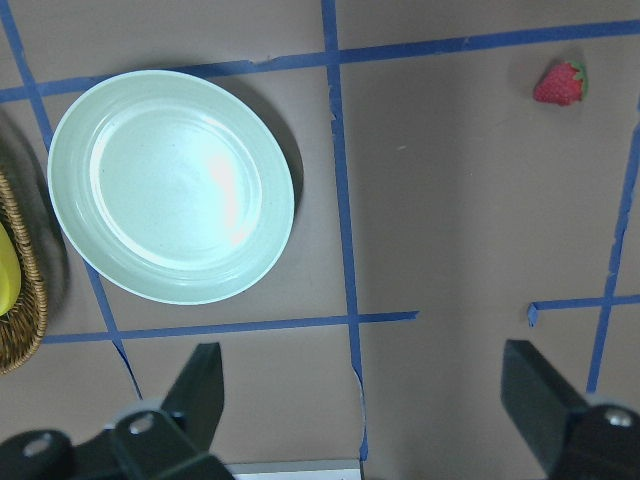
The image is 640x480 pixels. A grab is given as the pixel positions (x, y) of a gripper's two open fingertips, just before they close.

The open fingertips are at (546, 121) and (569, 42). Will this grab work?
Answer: Yes

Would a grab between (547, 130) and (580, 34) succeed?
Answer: Yes

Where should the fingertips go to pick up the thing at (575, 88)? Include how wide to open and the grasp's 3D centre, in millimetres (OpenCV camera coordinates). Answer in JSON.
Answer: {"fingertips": [[542, 117], [572, 48]], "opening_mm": 51, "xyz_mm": [170, -115, 347]}

